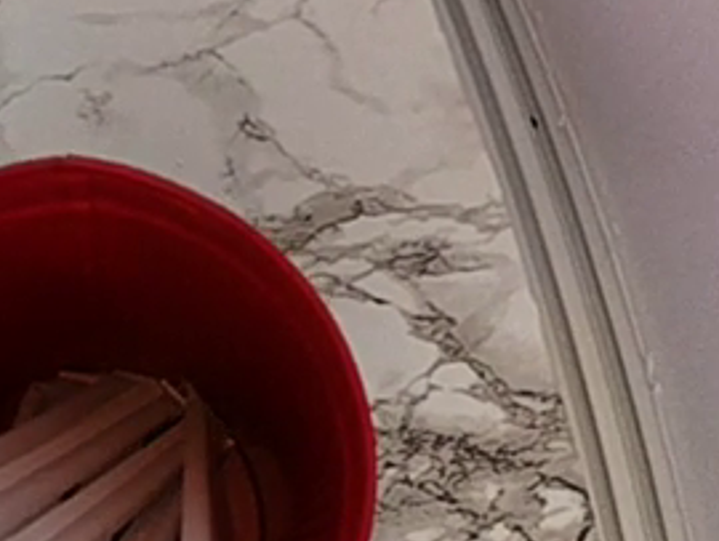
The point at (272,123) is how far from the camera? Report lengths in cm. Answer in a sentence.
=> The camera is 34.9 cm from the point at (272,123).
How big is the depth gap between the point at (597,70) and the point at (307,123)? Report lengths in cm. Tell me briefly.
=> 5.9 cm behind.
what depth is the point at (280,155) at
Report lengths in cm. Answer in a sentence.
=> That's 34.5 cm.
